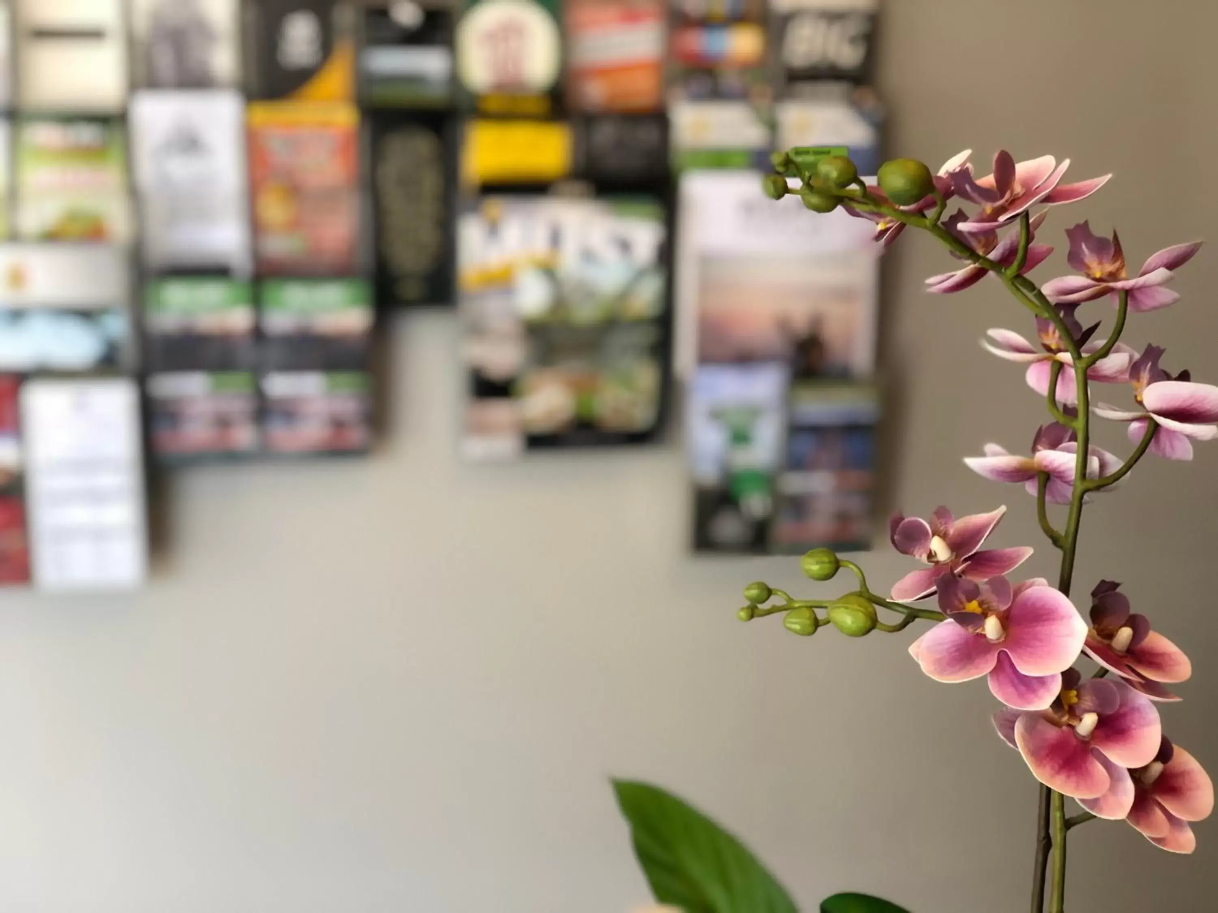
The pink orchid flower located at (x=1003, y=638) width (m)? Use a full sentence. The estimated width of the pink orchid flower located at (x=1003, y=638) is 0.070 m.
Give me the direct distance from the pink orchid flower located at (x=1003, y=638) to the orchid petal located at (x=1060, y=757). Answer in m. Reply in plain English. Straight-line distance, the pink orchid flower located at (x=1003, y=638) to the orchid petal located at (x=1060, y=757): 0.058 m.
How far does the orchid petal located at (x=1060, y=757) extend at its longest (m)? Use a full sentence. The longest visible dimension of the orchid petal located at (x=1060, y=757) is 0.048 m.
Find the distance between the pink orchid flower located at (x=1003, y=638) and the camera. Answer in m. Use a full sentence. The distance from the camera to the pink orchid flower located at (x=1003, y=638) comes out to 0.770 m.
